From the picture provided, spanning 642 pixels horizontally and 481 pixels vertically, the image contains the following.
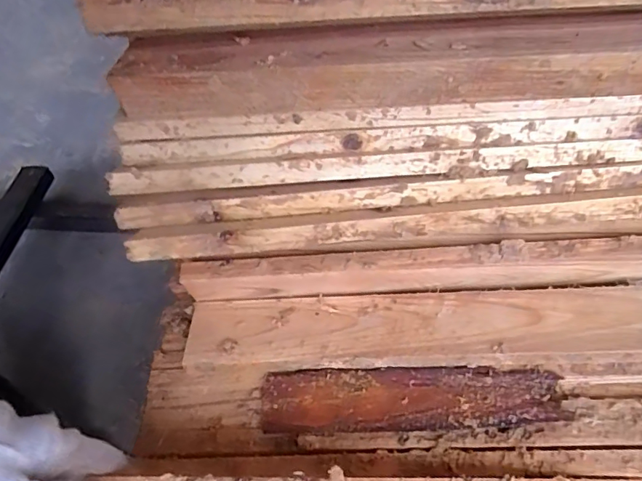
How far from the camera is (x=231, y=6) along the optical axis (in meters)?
0.375

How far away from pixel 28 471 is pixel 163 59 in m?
0.316

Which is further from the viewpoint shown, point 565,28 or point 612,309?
point 612,309

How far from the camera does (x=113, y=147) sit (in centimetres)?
125.9

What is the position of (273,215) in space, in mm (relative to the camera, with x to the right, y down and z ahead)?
(-40, -21, 419)

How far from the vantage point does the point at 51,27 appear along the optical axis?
1678mm

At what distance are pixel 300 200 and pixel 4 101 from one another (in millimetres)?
1435

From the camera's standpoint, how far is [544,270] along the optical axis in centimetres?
44.2

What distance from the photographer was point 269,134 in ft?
1.390

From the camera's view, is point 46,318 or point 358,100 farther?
point 46,318

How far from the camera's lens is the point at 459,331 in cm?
43.7

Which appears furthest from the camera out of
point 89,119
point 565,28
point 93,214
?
point 89,119

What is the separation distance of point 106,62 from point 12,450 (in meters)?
1.431

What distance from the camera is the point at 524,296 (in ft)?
1.499

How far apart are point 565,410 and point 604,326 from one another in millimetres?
86

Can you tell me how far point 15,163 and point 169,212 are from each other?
109.2cm

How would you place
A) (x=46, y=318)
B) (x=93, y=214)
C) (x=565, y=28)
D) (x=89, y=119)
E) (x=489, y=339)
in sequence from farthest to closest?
1. (x=89, y=119)
2. (x=93, y=214)
3. (x=46, y=318)
4. (x=489, y=339)
5. (x=565, y=28)

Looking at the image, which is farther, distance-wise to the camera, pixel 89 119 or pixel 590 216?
pixel 89 119

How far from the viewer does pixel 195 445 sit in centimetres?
42.0

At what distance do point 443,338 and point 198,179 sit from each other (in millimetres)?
256

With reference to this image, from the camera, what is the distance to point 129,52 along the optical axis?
0.425m

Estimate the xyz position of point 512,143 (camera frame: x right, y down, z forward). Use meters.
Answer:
(0.160, -0.081, 0.397)

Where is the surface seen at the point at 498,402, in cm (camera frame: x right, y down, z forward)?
(15.2, 13.9, 40.6)
